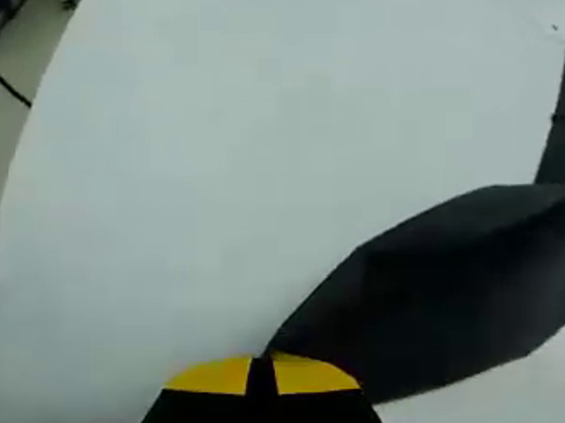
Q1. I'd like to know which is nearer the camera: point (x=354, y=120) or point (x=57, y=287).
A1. Point (x=57, y=287) is nearer the lens.

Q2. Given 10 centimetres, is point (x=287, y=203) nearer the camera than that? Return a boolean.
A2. False

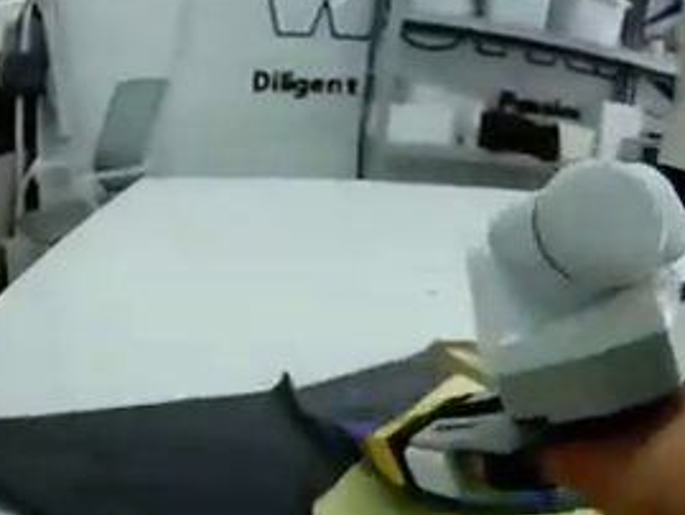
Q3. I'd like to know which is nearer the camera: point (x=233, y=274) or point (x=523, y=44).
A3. Point (x=233, y=274) is nearer the lens.

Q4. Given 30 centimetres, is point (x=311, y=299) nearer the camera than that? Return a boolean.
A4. False

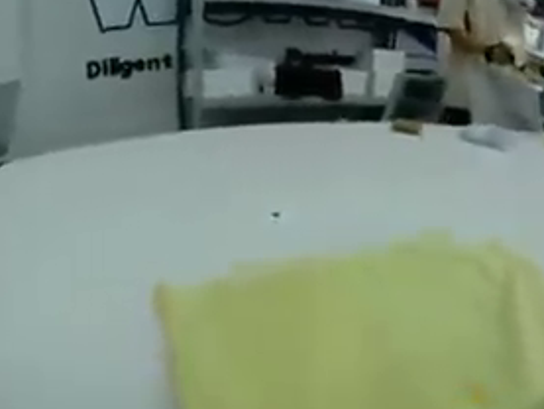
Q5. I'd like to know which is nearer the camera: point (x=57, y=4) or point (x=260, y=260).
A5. Point (x=260, y=260) is nearer the lens.

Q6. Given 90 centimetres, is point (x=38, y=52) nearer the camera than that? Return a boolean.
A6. False

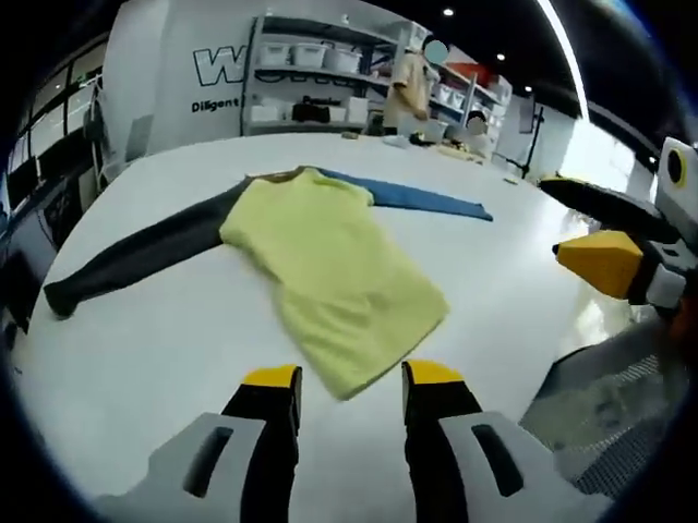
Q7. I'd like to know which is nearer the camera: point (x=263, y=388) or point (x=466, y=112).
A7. Point (x=263, y=388) is nearer the lens.

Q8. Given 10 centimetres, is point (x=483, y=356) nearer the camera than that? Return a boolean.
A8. False

